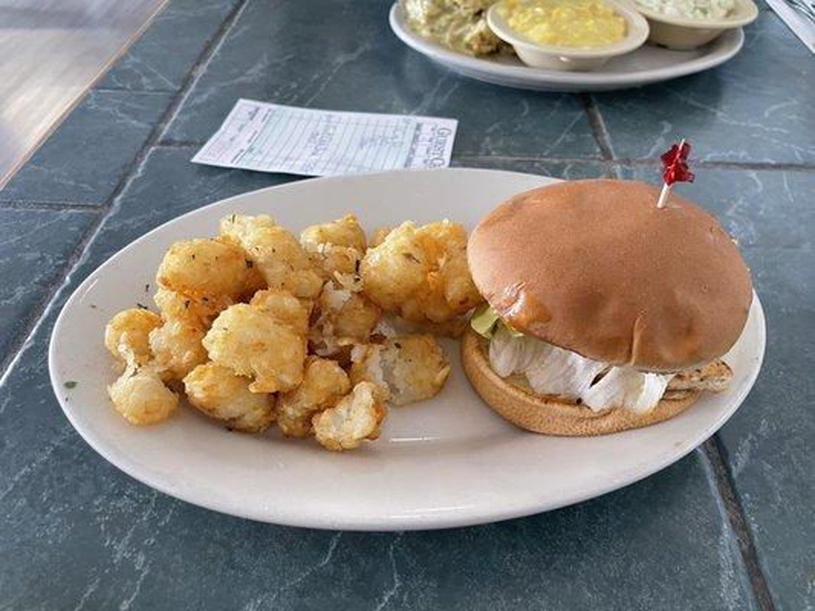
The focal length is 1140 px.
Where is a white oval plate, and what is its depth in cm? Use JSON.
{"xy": [410, 445], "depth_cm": 46.0}
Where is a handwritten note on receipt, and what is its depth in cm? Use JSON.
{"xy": [324, 142], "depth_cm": 66.4}
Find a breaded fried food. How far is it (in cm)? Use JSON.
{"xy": [421, 274], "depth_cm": 47.8}
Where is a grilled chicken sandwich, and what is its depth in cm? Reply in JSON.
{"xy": [603, 306], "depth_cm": 43.0}
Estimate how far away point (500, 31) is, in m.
0.712
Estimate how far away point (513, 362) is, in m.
0.466
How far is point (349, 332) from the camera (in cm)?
47.8
